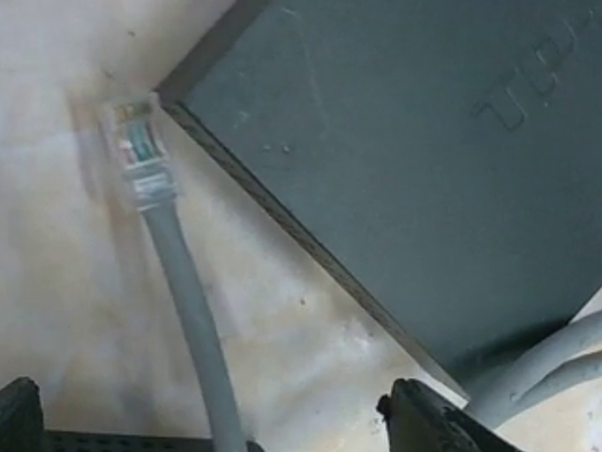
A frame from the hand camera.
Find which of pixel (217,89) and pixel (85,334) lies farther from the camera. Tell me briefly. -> Farther: pixel (85,334)
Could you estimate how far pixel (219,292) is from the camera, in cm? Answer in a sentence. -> That's 18.2 centimetres.
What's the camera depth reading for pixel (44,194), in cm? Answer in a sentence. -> That's 16.3 centimetres.
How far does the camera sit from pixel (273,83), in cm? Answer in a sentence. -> Pixel (273,83) sits about 15.1 centimetres away.
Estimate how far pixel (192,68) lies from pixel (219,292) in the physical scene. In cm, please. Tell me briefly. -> Straight line: 5.3 centimetres.
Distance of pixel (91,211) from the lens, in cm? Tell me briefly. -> Close to 16.8 centimetres.
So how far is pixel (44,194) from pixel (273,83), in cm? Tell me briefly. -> 5.3 centimetres
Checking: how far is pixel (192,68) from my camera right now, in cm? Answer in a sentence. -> Pixel (192,68) sits about 15.3 centimetres away.
